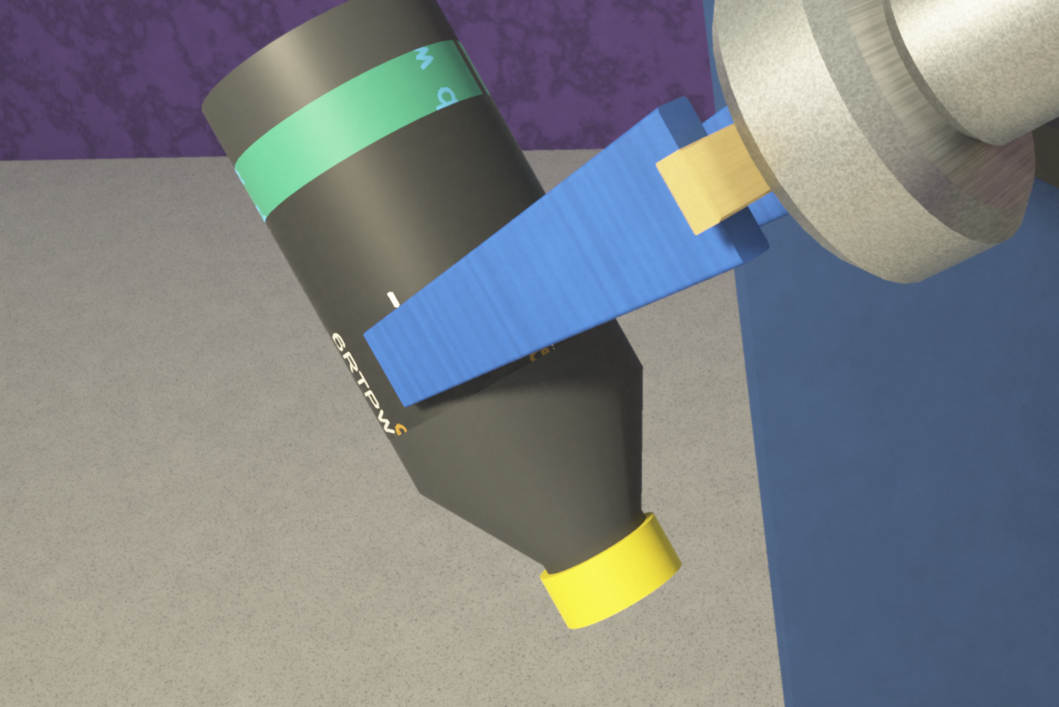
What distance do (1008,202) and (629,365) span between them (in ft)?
0.32

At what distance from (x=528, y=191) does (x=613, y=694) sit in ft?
5.09

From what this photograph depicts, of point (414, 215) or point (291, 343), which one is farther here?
point (291, 343)

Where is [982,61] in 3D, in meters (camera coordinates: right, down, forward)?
(0.075, -0.048, 0.261)

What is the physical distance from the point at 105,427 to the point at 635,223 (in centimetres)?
252.6

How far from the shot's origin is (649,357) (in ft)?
8.52

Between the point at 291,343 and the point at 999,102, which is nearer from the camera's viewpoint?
the point at 999,102

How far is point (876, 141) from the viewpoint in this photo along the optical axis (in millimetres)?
260

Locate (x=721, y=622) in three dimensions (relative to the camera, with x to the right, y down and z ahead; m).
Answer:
(0.233, 0.327, 1.925)

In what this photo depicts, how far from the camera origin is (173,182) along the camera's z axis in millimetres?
3859

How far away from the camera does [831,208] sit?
0.27m

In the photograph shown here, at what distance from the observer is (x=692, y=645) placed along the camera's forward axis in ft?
6.21

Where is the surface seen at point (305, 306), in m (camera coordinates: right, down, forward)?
(-0.428, -0.089, 3.024)

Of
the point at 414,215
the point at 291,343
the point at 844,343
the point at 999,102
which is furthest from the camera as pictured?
the point at 291,343

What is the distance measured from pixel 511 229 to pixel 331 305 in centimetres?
6.2

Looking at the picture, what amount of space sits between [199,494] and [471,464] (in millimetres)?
2157

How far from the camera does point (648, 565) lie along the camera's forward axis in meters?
0.35

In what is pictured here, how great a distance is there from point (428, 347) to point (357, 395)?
7.674 ft

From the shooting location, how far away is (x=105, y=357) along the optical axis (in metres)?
2.96

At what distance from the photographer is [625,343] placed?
353 millimetres

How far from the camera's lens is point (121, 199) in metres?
3.80

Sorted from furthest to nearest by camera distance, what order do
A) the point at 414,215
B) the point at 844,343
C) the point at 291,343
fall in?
the point at 291,343
the point at 844,343
the point at 414,215

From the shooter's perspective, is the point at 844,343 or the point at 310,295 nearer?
the point at 310,295
